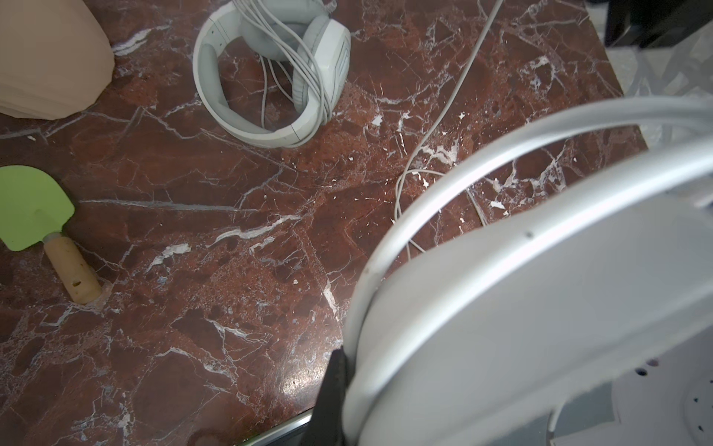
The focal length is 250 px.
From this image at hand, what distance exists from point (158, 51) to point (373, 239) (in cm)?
39.9

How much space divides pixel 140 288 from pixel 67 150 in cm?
19.0

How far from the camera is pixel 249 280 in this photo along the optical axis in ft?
1.09

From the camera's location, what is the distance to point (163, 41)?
361mm

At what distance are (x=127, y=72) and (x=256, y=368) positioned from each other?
41.4 centimetres

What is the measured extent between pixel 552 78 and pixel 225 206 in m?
0.64

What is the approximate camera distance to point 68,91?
292 mm

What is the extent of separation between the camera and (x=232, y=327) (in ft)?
1.05

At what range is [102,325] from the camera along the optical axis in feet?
0.97

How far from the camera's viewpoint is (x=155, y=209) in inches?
12.79

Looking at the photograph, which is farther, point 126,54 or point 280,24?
point 126,54

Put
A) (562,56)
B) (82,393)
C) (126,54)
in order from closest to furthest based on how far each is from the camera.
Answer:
(82,393), (126,54), (562,56)

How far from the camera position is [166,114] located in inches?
13.60

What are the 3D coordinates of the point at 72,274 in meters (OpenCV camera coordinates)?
(-0.307, 0.053, 0.271)

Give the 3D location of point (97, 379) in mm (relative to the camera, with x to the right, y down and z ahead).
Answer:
(-296, 168, 286)

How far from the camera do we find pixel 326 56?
0.977 ft

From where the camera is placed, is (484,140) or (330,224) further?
(484,140)

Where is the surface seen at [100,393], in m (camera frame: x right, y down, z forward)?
(-0.291, 0.183, 0.285)

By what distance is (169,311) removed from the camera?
31.0 centimetres

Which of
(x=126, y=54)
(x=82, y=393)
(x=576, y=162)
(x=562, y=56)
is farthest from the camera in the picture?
(x=562, y=56)

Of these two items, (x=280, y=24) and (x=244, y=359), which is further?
(x=244, y=359)

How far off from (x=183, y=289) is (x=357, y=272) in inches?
8.89

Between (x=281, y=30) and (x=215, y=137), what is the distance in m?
0.16
